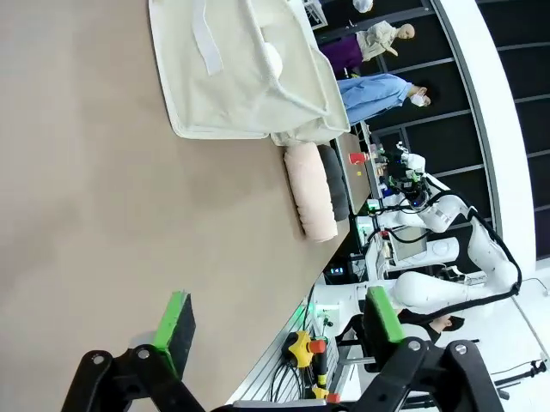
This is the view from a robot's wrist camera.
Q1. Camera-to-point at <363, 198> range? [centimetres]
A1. 257.4

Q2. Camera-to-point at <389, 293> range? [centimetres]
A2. 95.3

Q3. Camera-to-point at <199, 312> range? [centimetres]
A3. 32.9

